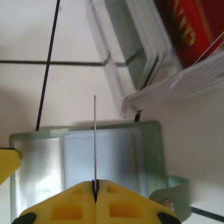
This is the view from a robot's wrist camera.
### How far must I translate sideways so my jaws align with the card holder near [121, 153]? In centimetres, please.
For the card holder near [121, 153]: 2.2 centimetres to the right.

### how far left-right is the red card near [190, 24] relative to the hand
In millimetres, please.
51 millimetres to the right.

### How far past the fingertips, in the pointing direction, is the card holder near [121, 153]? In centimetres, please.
That'd be 6.1 centimetres.

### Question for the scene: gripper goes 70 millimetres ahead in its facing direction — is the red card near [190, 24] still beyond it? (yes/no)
No

